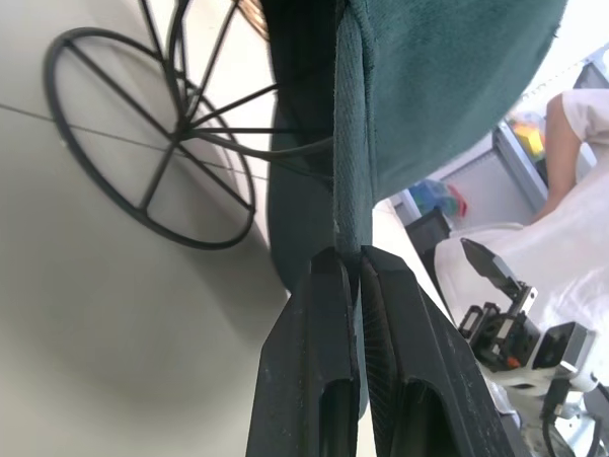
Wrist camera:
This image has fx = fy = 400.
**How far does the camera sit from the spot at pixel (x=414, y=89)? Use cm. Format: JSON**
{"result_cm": 11.6}

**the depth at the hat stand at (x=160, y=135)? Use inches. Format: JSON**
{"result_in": 8.0}

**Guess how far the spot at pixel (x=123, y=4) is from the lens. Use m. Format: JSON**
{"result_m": 0.228}

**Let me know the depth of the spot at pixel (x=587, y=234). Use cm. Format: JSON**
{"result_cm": 67.8}

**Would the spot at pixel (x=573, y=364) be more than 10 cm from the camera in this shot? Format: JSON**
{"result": true}

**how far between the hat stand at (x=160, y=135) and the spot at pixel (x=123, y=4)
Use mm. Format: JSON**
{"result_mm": 91}

